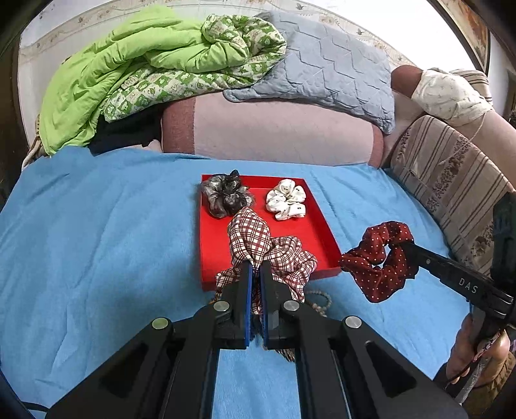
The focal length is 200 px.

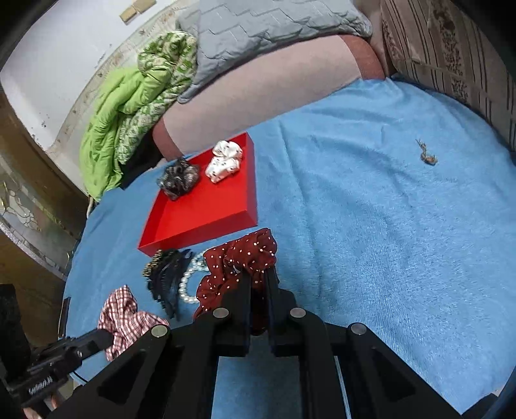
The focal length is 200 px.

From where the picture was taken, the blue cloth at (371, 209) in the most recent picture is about 204 mm away.
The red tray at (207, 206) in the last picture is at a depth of 352 mm.
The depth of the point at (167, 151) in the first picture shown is 515 mm.
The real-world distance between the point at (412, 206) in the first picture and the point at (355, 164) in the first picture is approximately 263 mm.
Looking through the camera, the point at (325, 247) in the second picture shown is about 209 mm away.
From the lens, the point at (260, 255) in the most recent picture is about 124 mm away.
